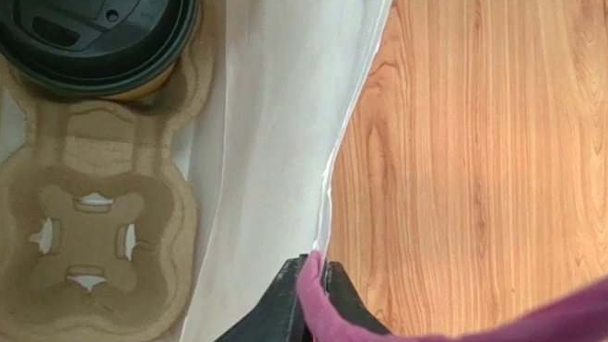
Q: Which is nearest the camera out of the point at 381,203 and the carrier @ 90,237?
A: The carrier @ 90,237
